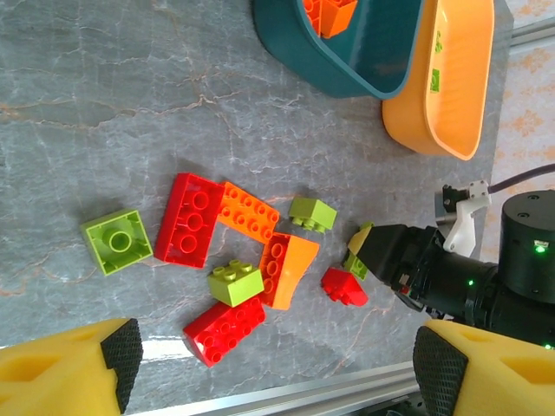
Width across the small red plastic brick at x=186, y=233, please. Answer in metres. ~0.036 m
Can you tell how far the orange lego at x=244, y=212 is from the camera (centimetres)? ~28.5 cm
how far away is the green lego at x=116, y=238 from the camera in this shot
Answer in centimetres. ~21.2 cm
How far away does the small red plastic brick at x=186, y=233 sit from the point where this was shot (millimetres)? ~241 mm
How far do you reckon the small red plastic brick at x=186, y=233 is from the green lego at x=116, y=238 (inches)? ~1.8 in
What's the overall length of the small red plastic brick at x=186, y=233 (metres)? ~0.063 m
